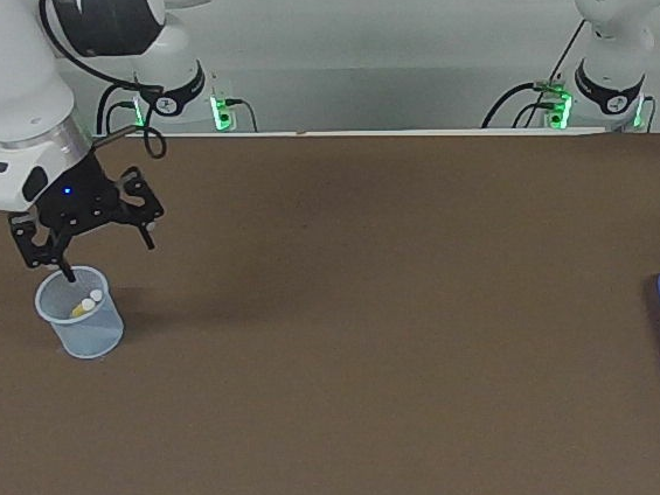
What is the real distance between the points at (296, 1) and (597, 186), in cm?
95.8
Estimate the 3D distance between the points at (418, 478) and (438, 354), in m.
0.178
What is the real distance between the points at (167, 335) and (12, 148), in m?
0.417
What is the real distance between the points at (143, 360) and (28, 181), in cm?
40.1
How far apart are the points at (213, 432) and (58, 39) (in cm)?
50.4
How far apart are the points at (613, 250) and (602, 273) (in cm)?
5.1
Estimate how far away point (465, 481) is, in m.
0.894
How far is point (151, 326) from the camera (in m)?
1.015
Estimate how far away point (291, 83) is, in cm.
194.2
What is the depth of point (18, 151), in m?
0.640
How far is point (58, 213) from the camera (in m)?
0.716
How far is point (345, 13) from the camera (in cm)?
177.2
